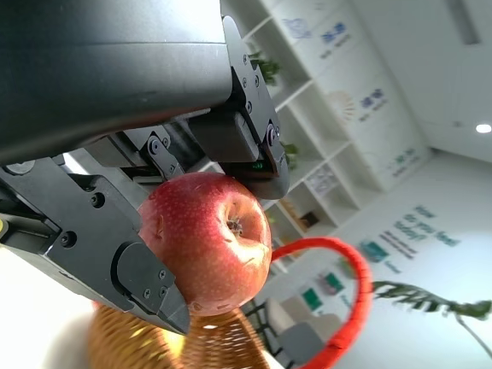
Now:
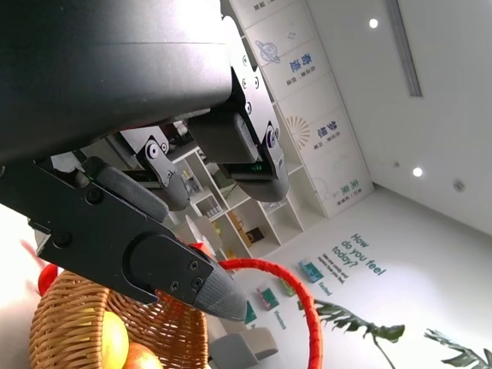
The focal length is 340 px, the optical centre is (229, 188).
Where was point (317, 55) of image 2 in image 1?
[350, 22]
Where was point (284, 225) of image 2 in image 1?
[339, 205]
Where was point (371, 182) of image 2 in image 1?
[429, 147]
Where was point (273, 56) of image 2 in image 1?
[304, 32]
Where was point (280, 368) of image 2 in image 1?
[355, 354]
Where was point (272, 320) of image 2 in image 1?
[339, 305]
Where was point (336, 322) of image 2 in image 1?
[412, 303]
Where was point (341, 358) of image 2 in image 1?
[420, 339]
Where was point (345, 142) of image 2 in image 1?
[393, 109]
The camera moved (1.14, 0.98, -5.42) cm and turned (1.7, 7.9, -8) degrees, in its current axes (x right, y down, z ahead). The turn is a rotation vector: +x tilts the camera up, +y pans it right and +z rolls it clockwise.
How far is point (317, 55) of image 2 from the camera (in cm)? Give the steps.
Same point in image 1: (350, 22)
Lens distortion: small
Without the rotation = (350, 22) rotated by (-1.7, -7.9, 8) degrees = (318, 55)
Parallax in x = 318 - 317 = 1 px, too small to triangulate
Estimated depth ≈ 357.6 cm
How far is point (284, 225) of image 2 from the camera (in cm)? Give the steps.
Same point in image 1: (339, 205)
Lens distortion: small
Without the rotation = (339, 205) rotated by (-1.7, -7.9, 8) degrees = (285, 226)
Parallax in x = 285 - 284 = 1 px, too small to triangulate
Estimated depth ≈ 427.0 cm
